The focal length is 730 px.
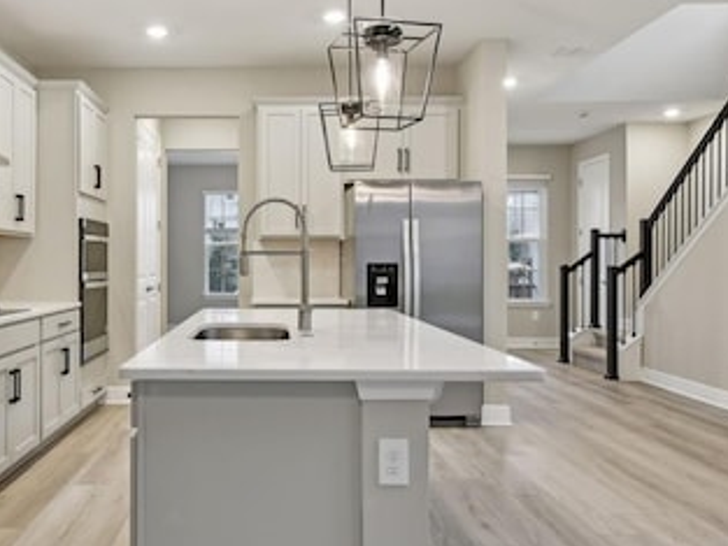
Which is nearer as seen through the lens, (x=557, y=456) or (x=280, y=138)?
(x=557, y=456)

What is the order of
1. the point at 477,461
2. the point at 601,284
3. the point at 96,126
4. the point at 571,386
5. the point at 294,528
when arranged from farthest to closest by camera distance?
the point at 601,284 → the point at 571,386 → the point at 96,126 → the point at 477,461 → the point at 294,528

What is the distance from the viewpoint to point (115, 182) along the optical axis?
5672mm

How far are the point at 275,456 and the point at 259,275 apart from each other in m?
3.98

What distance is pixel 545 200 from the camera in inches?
402

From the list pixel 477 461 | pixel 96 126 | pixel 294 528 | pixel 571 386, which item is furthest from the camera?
pixel 571 386

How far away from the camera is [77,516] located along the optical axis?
3197mm

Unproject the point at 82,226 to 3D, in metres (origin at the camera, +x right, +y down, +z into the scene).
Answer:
(-2.01, -0.33, 4.94)

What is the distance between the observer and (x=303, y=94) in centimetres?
586

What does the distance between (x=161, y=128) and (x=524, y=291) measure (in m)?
5.36

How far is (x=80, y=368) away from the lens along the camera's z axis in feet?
15.7

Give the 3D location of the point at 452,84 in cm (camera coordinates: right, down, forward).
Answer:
(69, -154, 606)

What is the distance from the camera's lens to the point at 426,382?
1904 millimetres

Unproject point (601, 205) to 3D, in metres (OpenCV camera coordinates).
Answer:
(2.88, -0.85, 9.58)

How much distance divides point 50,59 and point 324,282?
2803mm

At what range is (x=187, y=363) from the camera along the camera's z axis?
1850mm

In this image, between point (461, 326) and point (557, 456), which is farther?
point (461, 326)

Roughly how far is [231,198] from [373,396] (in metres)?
8.08

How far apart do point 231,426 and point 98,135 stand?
413 cm

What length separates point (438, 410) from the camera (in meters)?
5.27

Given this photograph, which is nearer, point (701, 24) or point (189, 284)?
point (701, 24)

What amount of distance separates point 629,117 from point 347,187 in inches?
169

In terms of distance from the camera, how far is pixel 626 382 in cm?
726
